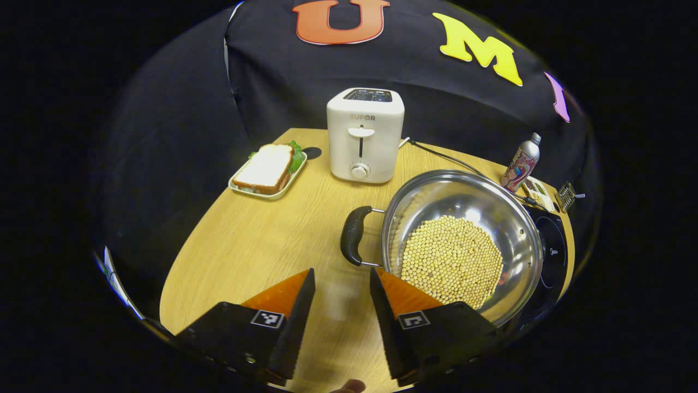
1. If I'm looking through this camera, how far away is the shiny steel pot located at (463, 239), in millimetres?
Approximately 224 millimetres.
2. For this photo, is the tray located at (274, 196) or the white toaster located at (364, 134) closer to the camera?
The white toaster, I think.
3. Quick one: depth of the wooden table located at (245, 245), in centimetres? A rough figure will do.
I'd estimate 22 centimetres.
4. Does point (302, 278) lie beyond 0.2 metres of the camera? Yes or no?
No.
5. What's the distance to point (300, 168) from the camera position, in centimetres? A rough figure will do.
Estimated at 32 centimetres.
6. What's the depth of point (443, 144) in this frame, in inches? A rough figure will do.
Its depth is about 21 inches.
